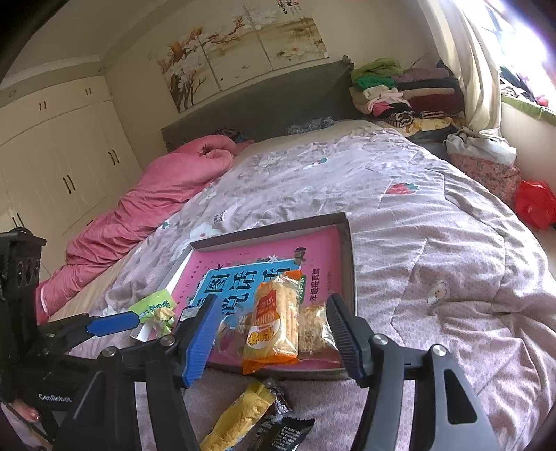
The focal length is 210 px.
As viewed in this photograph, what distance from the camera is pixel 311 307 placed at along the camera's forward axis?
197 mm

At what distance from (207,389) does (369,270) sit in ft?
0.756

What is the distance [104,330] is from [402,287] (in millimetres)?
314

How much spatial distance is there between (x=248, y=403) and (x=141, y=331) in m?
0.222

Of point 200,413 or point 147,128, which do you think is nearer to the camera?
point 200,413

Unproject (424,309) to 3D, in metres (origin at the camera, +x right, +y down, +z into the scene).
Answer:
(0.158, 0.071, 0.178)

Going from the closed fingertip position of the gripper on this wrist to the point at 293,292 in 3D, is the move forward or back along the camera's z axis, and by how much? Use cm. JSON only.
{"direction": "forward", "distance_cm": 6.2}

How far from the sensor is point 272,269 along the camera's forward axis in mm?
302

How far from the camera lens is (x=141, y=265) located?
465 millimetres

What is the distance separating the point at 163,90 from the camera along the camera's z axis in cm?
182.7

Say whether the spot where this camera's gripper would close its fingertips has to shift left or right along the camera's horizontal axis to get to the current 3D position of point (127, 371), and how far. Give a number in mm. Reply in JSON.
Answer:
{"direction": "left", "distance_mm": 59}

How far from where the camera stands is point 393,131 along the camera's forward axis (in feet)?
2.475

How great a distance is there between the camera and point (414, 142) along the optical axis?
43.79 inches

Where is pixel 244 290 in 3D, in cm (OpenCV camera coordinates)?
(-4.2, 6.5, 28.7)

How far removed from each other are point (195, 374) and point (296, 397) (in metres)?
0.131

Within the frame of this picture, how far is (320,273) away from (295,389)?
14.4 centimetres

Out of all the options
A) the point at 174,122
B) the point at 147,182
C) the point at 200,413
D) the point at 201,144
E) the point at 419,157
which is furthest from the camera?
the point at 174,122

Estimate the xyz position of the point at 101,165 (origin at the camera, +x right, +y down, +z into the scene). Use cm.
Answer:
(-213.1, -95.4, 184.5)

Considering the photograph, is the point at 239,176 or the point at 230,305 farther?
the point at 239,176

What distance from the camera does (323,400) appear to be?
0.462ft

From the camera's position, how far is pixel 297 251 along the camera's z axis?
0.312 meters

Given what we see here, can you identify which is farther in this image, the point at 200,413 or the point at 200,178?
the point at 200,178

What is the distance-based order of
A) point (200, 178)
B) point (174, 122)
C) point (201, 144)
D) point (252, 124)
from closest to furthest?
point (200, 178) < point (201, 144) < point (252, 124) < point (174, 122)

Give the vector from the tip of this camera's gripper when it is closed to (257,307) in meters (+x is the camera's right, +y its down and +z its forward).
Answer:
(-0.018, 0.025, 0.065)

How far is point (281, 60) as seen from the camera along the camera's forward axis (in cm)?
156.9

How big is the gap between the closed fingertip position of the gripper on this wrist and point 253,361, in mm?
64

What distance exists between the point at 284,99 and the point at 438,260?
2.023m
